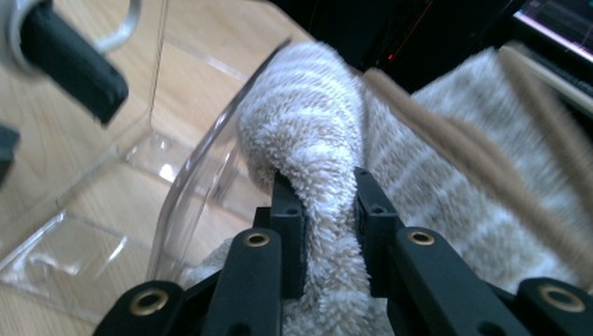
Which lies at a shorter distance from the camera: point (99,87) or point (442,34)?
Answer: point (99,87)
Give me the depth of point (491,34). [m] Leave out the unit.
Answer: 1.483
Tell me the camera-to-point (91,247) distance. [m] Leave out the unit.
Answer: 0.177
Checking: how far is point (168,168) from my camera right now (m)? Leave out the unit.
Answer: 0.239
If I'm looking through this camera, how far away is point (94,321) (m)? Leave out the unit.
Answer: 0.155
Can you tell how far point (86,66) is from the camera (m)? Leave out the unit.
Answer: 0.110
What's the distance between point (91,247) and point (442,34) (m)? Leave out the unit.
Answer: 1.853
